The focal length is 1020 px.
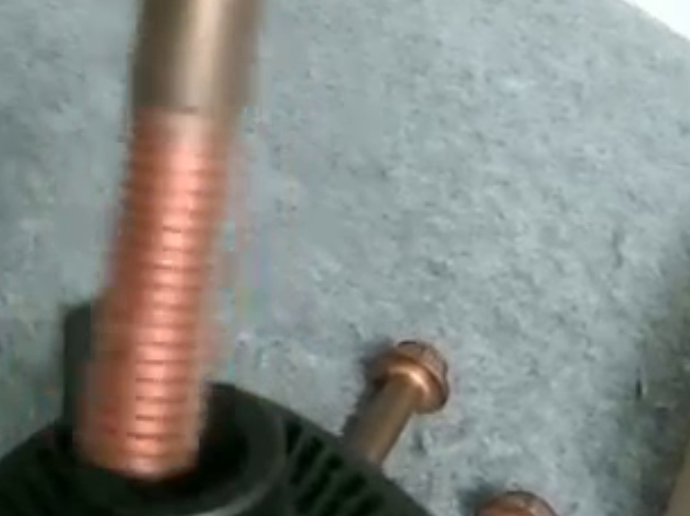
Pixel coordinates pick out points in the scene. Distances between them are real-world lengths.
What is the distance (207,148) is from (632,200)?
287mm

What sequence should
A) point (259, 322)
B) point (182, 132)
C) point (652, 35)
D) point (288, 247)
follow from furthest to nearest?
point (652, 35) > point (288, 247) > point (259, 322) > point (182, 132)

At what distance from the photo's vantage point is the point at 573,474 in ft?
0.866

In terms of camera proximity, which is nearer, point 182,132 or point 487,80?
point 182,132

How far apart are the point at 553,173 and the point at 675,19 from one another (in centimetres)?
15.0

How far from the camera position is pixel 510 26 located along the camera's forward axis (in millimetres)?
415

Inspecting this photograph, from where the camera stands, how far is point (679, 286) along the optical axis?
0.333 m

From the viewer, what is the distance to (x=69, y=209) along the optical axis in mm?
265

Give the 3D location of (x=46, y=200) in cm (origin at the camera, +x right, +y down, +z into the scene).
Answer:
(-7.9, -1.5, 26.4)

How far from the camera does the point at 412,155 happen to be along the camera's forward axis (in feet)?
1.092

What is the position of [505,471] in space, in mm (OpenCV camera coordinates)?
(39, 52, 257)

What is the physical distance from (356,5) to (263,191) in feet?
0.394

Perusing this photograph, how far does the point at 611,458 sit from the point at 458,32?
0.188 m

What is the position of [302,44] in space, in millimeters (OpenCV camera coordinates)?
(-15, -75, 356)

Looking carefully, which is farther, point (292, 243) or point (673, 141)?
point (673, 141)

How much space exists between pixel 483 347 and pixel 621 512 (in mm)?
53

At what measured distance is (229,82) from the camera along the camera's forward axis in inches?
3.49

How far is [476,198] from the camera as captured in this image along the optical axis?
328 mm

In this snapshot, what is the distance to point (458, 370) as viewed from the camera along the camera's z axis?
0.275 m

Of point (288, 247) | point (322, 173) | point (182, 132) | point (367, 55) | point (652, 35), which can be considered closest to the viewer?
point (182, 132)

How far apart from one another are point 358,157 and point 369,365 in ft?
0.276

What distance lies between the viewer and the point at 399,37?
0.381 m
